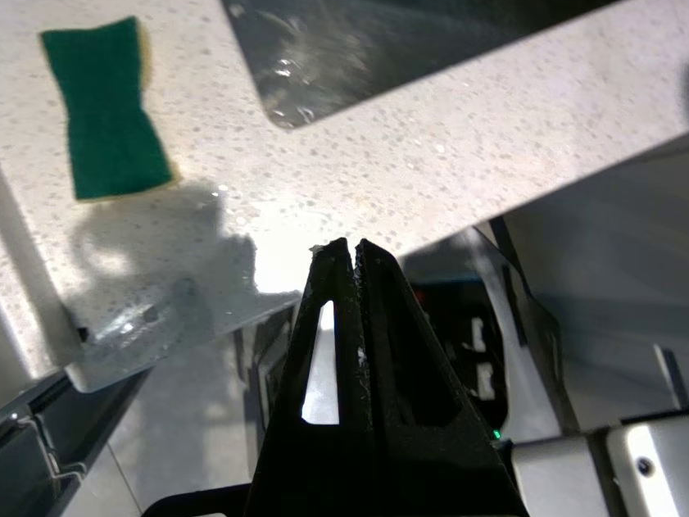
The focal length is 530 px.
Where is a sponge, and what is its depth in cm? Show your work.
Location: (120, 166)
Edges: (89, 29), (125, 193)
Apparent size = √((125 − 89)² + (193 − 29)²) = 168 px
Actual size ≈ 9.7 cm
Depth = focal length × actual size / apparent size = 530 × 9.7 / 168 = 30.6 cm
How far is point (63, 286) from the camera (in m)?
0.311
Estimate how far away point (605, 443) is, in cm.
34.7
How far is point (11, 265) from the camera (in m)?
0.269
